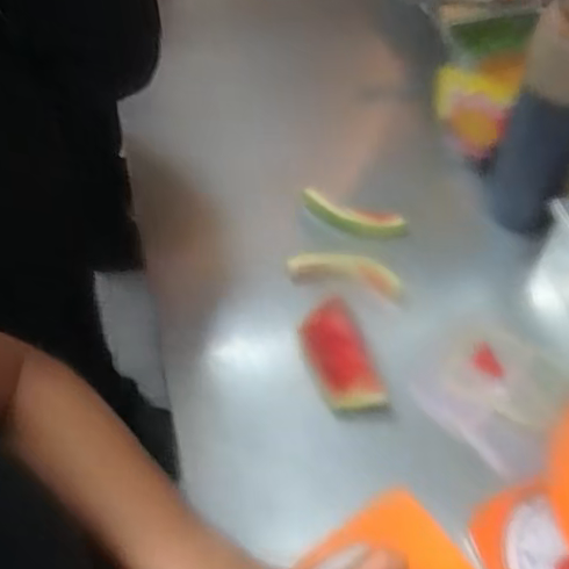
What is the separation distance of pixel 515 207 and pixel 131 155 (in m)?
0.432

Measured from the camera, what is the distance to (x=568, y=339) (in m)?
0.651

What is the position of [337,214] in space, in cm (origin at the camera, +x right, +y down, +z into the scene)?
(5.8, -7.7, 72.4)

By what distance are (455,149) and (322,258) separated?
0.721ft

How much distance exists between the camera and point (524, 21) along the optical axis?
0.821 metres

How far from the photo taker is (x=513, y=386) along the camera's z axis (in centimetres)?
59.0

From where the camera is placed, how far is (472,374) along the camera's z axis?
607 mm

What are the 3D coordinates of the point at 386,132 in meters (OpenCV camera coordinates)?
(0.124, -0.184, 0.797)

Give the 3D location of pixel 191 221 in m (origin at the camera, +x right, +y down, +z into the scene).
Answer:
(-0.108, -0.073, 0.771)

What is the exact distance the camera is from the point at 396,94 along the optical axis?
825 millimetres

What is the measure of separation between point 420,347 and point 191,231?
304 millimetres

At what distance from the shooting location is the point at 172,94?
82.5 centimetres

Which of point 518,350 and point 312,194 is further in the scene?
point 312,194

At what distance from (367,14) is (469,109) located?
0.273 m

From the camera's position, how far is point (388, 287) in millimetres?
664

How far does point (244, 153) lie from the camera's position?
0.821m

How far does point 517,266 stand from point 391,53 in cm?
35.0

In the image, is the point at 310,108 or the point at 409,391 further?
the point at 310,108

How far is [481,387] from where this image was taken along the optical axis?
60.0cm

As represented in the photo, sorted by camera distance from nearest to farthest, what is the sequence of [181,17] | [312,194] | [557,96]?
[557,96]
[312,194]
[181,17]

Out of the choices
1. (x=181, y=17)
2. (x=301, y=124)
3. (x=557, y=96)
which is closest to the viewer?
(x=557, y=96)

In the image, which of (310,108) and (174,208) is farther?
(310,108)

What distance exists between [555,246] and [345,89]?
36.1 cm
